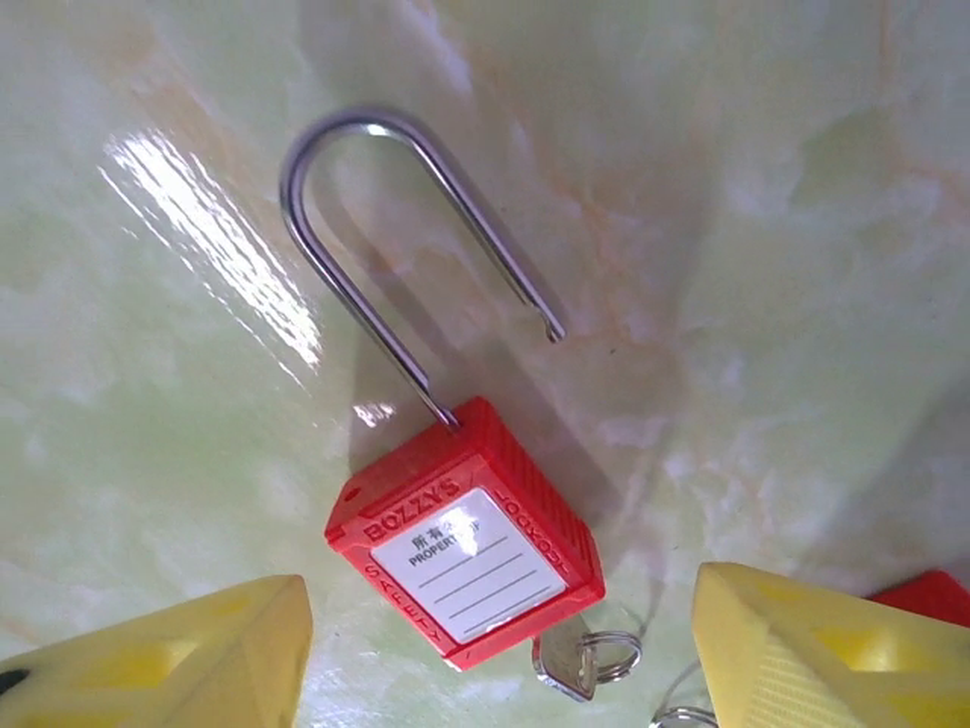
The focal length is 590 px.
- end effector to the small metal key at pixel (564, 663) axial (millimetres): 36
- vertical error from the gripper's centerline to the small metal key at pixel (564, 663), wrist view (millimetres; count down as positive): 61
- fingertips → the red padlock at pixel (463, 554) (millimetres): 25
- the small metal key at pixel (564, 663) lateral side vs the fingertips: right
